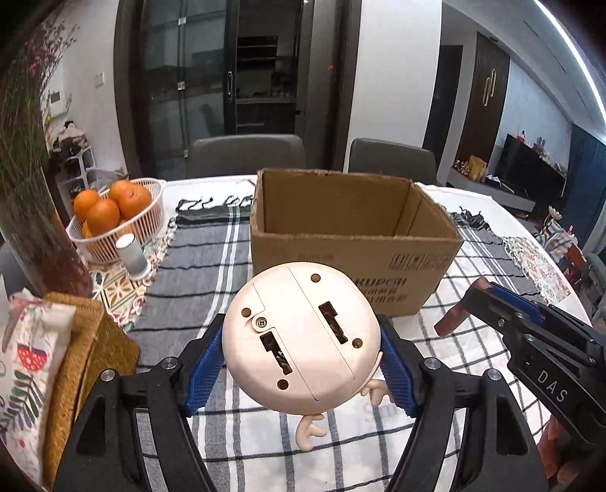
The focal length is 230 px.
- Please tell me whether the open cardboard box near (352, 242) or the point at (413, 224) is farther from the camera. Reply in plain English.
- The point at (413, 224) is more distant.
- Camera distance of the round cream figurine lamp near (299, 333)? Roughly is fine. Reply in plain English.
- 9 cm, roughly.
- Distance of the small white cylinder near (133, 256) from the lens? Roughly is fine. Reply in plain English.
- Around 31 cm.
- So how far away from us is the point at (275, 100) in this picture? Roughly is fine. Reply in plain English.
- I'd say 246 cm.
